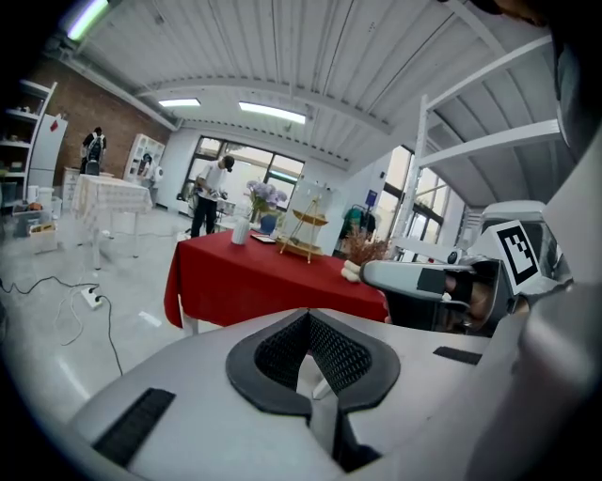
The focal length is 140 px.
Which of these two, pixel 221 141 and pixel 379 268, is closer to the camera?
pixel 379 268

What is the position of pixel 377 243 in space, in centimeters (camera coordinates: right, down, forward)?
(32.3, 1.7, 58.2)

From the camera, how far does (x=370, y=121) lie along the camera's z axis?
1681 millimetres

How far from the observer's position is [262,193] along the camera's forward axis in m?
0.51

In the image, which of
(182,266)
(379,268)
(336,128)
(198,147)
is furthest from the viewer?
(198,147)

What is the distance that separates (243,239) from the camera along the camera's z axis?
0.57 metres

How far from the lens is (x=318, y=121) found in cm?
229.4

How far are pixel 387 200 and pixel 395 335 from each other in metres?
4.93

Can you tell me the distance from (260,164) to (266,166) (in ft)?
0.67

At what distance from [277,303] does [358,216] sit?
3620 mm

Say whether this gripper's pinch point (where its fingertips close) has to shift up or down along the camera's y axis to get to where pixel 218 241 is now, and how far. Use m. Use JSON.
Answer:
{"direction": "up", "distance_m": 0.045}

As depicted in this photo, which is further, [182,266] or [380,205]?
[380,205]

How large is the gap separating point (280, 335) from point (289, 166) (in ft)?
14.01

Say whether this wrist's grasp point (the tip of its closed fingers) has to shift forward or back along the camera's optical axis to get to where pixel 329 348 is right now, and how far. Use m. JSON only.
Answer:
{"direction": "back", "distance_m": 0.034}

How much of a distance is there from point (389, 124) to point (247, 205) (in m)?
3.41

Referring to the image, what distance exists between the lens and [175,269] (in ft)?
1.20

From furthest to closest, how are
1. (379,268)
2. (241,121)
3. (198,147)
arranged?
(198,147), (241,121), (379,268)

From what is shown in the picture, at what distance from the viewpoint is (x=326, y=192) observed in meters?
3.32

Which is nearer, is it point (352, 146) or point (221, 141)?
point (352, 146)

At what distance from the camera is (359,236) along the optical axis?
0.62m

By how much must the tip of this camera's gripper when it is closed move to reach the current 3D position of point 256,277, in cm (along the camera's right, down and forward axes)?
(-14.7, 5.8, 28.8)

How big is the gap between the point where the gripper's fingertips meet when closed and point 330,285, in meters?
0.39

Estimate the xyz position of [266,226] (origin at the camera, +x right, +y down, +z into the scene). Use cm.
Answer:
(-83.1, -29.2, 312.1)

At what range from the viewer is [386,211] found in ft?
13.46

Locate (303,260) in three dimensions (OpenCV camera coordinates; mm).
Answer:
(-2, 99, 663)

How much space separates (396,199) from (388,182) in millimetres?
613

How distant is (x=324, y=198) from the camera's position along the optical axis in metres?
3.34
